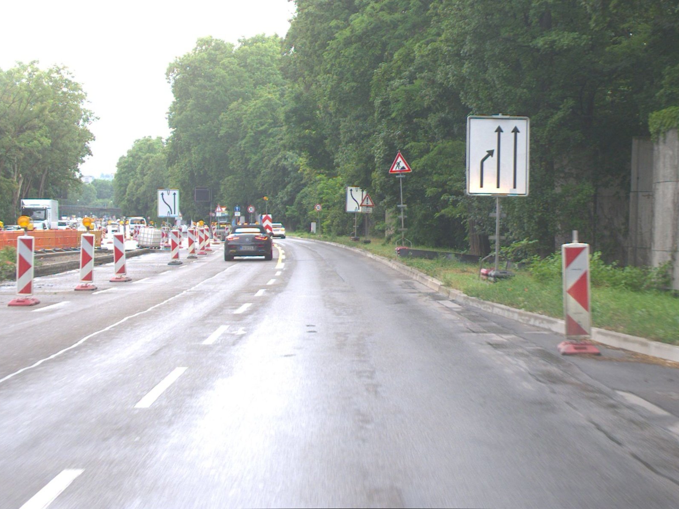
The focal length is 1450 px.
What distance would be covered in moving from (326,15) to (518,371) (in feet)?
204

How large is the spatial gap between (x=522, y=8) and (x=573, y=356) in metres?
21.9

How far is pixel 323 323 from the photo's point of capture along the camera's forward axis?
844 inches

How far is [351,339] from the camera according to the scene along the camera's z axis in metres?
18.6

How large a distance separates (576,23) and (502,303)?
19.3 m

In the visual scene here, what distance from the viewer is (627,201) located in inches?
1730

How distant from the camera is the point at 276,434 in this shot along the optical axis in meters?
10.6

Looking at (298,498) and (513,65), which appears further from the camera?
(513,65)

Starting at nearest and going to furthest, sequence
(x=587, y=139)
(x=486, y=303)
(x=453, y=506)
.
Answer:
(x=453, y=506) < (x=486, y=303) < (x=587, y=139)

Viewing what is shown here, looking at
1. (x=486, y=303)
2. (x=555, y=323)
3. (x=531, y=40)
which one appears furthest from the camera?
(x=531, y=40)

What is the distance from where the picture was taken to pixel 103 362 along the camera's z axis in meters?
15.5

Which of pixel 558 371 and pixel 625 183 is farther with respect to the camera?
pixel 625 183

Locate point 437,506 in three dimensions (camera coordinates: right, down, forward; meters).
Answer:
(0.54, 1.37, 7.97)

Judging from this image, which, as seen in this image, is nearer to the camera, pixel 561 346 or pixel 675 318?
pixel 561 346

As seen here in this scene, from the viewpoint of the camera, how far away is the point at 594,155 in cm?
4439

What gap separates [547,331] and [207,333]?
15.1 ft

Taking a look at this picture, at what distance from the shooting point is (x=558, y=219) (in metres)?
37.4

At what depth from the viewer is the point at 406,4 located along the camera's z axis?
5468 cm

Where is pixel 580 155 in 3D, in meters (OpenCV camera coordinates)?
(7.43, -3.03, 44.66)

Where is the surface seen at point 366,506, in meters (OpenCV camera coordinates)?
(0.15, 1.39, 8.09)

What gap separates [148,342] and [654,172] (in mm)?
24282

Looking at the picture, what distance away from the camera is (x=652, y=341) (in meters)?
16.6

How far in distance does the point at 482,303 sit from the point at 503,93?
11962 millimetres
